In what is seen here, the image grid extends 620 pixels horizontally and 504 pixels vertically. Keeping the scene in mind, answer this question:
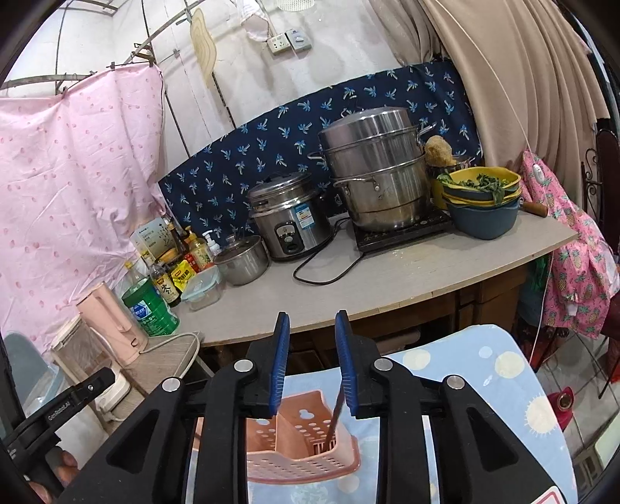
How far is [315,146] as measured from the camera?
86.7cm

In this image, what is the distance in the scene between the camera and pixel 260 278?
2.581 feet

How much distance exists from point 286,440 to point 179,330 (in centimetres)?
59.5

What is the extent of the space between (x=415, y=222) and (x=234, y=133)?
0.776 m

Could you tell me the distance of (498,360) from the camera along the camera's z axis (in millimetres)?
266

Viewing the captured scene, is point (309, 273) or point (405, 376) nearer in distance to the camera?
point (405, 376)

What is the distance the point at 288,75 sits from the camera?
824 mm

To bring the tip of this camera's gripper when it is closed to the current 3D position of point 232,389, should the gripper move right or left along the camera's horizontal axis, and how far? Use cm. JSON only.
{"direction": "left", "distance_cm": 2.5}

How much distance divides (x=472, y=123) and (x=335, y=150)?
60.1cm

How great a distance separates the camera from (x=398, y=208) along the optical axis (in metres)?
0.588

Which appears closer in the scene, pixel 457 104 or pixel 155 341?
pixel 155 341

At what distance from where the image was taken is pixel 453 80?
0.624m

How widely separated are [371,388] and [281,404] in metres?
0.203

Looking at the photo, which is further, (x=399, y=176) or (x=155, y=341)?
(x=155, y=341)

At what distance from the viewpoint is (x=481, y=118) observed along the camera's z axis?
23.75 inches

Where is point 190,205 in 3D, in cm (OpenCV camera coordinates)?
(-59.2, -26.8, 105.2)

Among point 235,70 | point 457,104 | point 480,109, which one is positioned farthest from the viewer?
point 235,70

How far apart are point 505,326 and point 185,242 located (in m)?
1.343

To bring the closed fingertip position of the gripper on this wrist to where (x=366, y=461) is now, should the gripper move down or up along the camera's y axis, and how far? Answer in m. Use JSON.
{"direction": "down", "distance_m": 0.231}

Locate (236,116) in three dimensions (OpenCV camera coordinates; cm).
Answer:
(-34.2, -65.9, 92.1)

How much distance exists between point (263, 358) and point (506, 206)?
60.7 cm

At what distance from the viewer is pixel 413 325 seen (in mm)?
614

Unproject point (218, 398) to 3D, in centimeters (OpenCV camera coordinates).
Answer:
(-2.7, 4.0, 5.8)

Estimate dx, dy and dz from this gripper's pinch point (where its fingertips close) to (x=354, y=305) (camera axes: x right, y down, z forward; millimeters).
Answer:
(89, 59, 367)

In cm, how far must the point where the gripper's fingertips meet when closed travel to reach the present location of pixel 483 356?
33.7

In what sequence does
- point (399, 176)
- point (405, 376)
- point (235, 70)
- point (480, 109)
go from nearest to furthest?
point (405, 376) → point (399, 176) → point (480, 109) → point (235, 70)

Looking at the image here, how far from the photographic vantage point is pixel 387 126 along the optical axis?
0.492m
